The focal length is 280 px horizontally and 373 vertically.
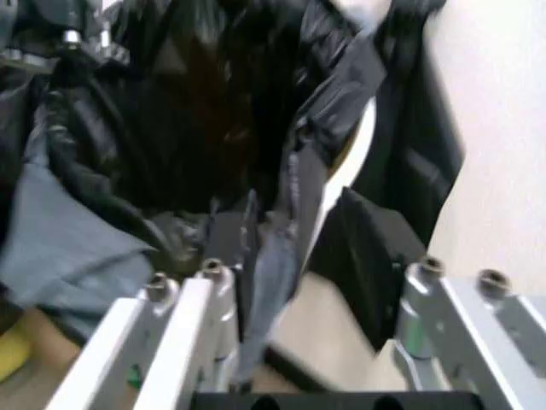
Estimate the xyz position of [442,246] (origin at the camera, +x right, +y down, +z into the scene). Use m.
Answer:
(0.269, 0.046, 0.429)

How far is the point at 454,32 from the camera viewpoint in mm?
407

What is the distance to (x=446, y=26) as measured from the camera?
414 mm

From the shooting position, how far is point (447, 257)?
0.428m

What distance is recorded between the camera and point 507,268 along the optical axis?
0.402m

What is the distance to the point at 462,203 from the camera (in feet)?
1.375

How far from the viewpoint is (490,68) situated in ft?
1.295

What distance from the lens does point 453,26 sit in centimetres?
40.9

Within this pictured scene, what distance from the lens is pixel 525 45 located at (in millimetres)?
383

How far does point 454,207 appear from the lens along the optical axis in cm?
42.2
